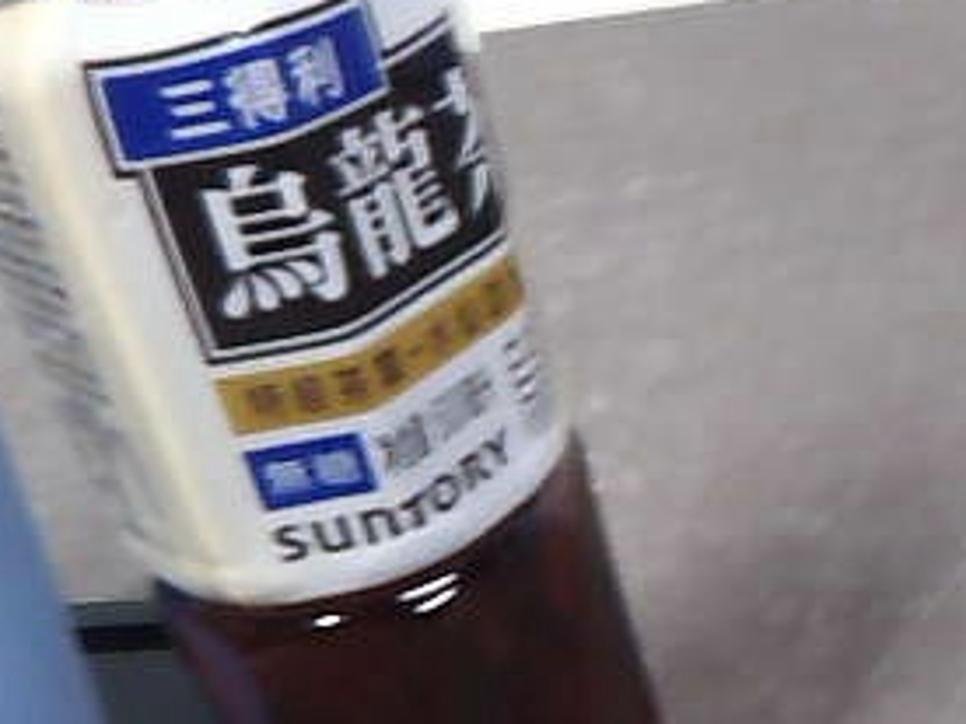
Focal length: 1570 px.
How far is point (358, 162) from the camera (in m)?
0.184
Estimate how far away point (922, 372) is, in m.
0.396
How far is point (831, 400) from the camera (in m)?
0.393
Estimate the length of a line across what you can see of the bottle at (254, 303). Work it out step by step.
Actual size ~ 6.3 cm
Edge pixels: (60, 392), (503, 190)
Size in pixels = sqrt((503 - 60)**2 + (392 - 190)**2) = 487 px
